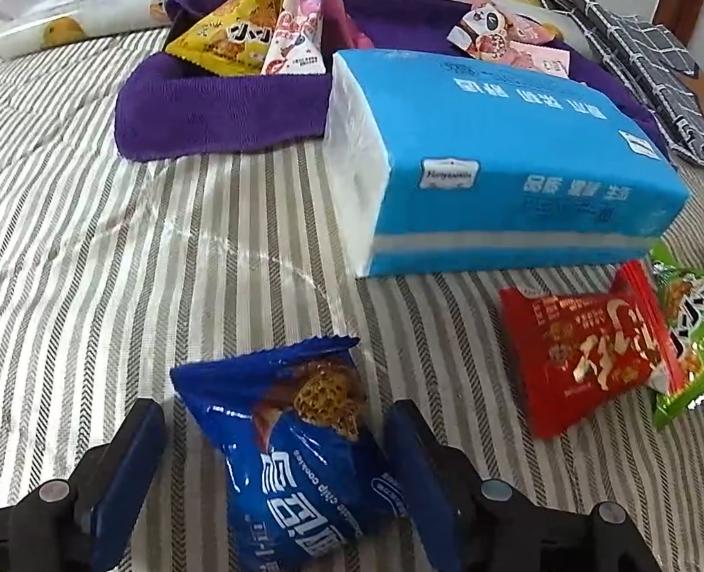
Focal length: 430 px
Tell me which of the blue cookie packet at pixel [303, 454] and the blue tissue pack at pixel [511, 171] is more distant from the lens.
blue tissue pack
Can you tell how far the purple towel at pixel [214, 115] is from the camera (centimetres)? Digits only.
18
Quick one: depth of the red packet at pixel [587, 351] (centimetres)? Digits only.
13
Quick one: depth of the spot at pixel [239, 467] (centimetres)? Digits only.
10
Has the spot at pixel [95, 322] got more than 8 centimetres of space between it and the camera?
yes
